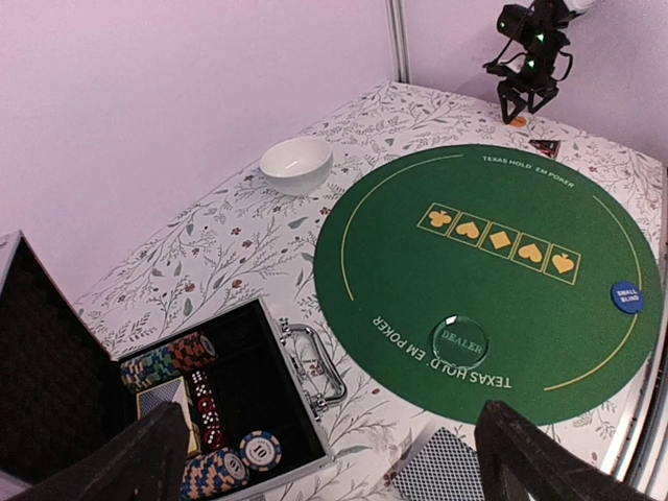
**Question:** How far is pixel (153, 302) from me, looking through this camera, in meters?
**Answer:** 0.468

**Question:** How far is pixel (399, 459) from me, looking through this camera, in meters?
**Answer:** 0.278

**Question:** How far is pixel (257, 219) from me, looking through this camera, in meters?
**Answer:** 0.551

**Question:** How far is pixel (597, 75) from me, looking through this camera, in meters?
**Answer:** 0.528

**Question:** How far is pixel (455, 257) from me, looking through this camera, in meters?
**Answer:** 0.427

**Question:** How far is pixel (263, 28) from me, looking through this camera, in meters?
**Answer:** 0.563

